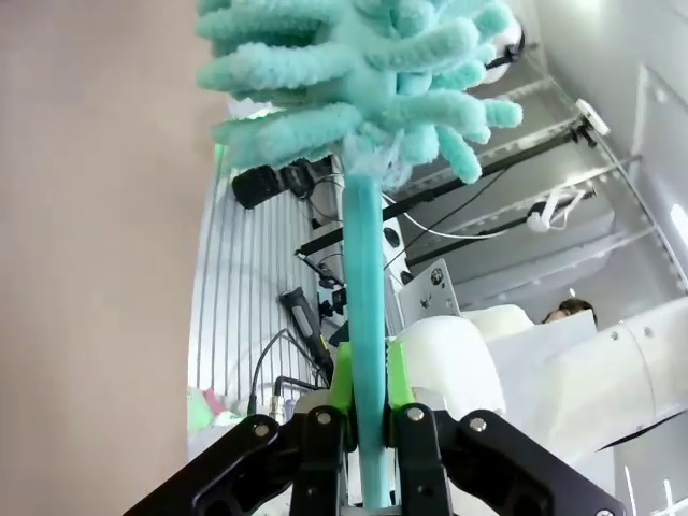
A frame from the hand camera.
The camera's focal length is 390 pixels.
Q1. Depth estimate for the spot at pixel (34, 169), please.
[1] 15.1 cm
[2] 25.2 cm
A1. 2

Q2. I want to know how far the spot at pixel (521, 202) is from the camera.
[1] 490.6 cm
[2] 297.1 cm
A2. 2

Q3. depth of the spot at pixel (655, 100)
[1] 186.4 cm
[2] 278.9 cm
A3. 1

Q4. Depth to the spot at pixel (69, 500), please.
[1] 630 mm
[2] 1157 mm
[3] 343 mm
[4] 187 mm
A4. 4

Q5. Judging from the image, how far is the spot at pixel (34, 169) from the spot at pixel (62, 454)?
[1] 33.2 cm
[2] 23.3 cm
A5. 2

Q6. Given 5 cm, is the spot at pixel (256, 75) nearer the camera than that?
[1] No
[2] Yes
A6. 1

